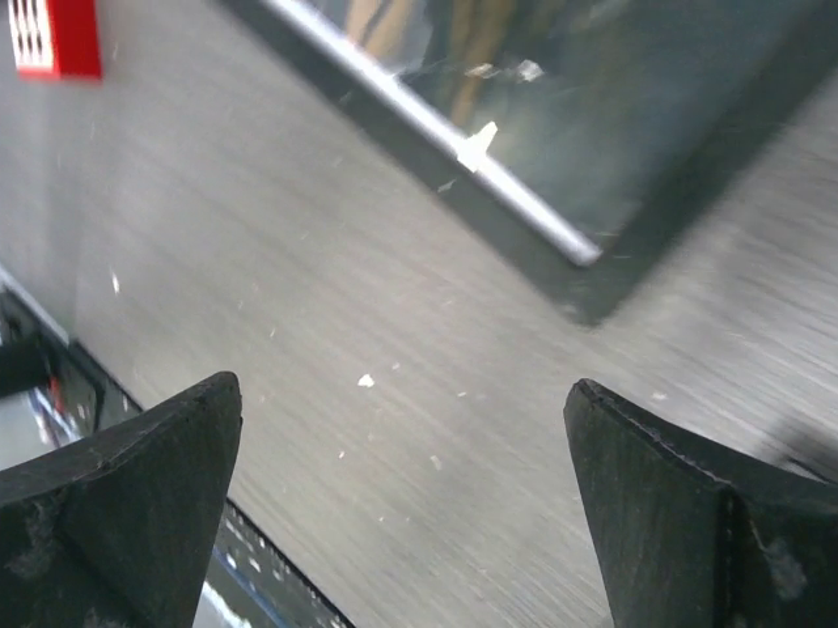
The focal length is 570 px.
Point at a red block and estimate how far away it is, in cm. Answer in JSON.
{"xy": [55, 37], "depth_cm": 40.0}
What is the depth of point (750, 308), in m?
0.222
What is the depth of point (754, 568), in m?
0.067
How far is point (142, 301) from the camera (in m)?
0.475
